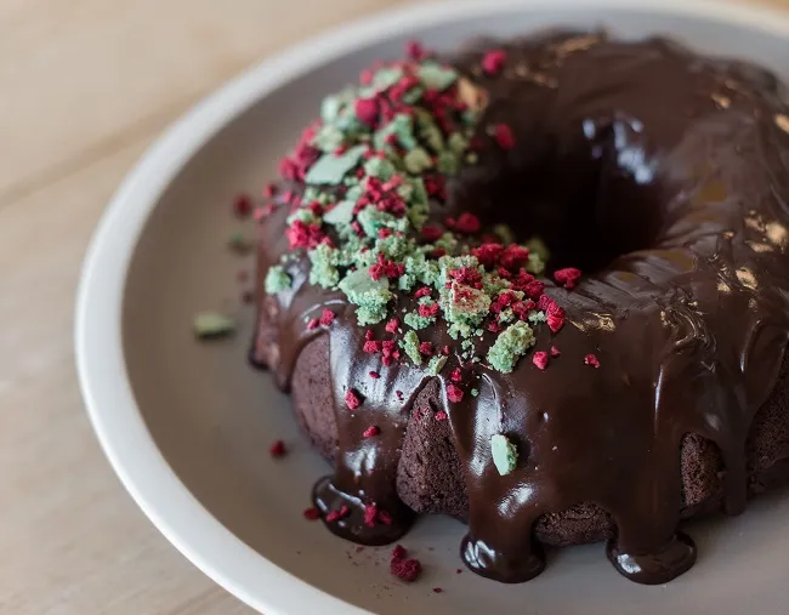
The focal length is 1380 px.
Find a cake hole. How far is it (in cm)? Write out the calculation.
Pixel: (578, 194)
Edges: (459, 204), (660, 189)
Size in pixels = sqrt((660 - 459)^2 + (204 - 189)^2) = 202 px
True size ≈ 7.2 cm
Distance from the camera = focal length * true size / size in pixels = 1380 * 7.2 / 202 = 49.2 cm
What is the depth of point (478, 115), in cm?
49.1
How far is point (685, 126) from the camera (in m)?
0.467
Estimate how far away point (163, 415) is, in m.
0.469
